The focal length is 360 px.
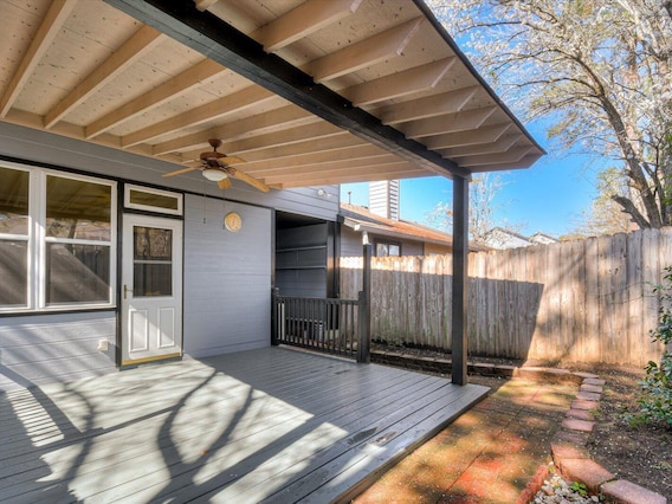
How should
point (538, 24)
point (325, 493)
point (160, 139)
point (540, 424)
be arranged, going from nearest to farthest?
point (325, 493)
point (540, 424)
point (160, 139)
point (538, 24)

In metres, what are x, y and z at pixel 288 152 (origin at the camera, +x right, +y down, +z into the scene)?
(-0.58, -1.20, 4.36)

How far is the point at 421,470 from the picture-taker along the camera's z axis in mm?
2500

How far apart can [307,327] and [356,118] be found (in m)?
3.92

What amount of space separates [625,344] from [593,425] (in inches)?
79.1

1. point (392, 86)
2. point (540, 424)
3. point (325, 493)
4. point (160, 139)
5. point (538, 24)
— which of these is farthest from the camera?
point (538, 24)

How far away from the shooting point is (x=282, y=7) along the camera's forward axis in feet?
6.13

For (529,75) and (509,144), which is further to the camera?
(529,75)

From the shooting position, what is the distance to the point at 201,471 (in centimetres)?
225

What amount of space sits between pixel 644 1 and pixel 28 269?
9.50m

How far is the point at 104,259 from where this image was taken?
14.2 ft

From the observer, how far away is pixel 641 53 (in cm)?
660

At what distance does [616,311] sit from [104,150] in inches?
256

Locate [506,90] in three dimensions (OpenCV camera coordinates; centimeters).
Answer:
(347, -329, 756)

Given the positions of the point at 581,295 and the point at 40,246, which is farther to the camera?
the point at 581,295

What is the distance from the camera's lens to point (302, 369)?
15.5 feet

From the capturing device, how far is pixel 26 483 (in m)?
2.08

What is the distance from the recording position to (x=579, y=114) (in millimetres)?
7756

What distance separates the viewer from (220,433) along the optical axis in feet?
9.13

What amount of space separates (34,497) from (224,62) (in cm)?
263

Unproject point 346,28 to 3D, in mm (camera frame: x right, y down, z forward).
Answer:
(54, -1258, 2057)

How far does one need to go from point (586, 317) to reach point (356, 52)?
4.47 m
